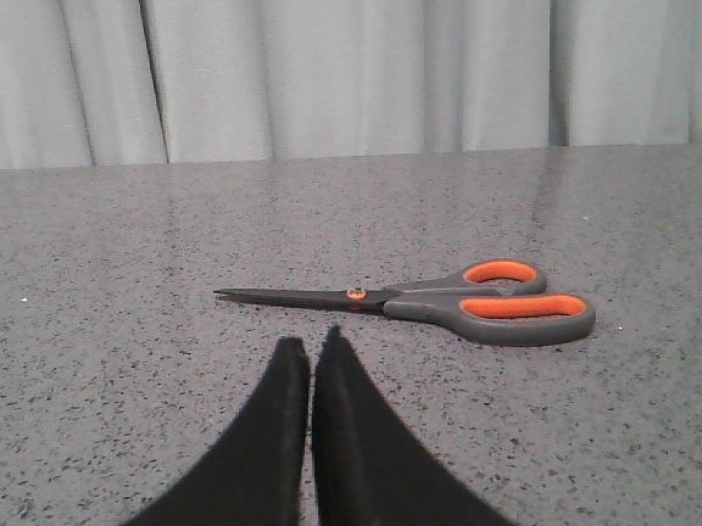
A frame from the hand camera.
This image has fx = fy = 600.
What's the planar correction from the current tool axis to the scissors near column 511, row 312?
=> right: 0.107 m, then down: 0.090 m
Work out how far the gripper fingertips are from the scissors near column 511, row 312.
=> approx. 0.227 m
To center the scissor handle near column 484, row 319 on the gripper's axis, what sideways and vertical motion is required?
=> right: 0.088 m, then down: 0.084 m
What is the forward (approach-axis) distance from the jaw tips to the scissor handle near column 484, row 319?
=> approx. 0.162 m
